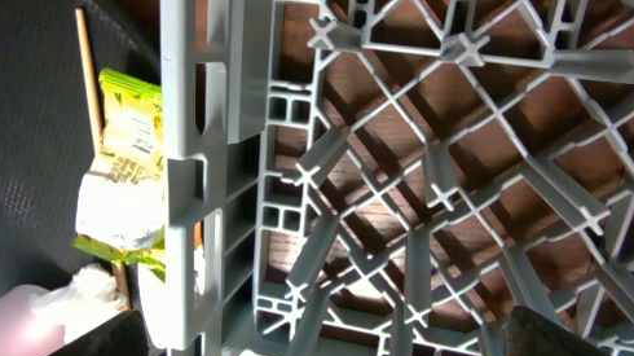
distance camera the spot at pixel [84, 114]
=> Roughly 11.2 in.
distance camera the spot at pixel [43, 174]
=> Roughly 12.1 in.
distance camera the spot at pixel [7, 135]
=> Roughly 12.0 in.
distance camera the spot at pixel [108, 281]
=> Roughly 11.6 in.
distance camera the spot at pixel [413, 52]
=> Roughly 8.6 in.
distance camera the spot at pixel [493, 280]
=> Roughly 10.2 in.
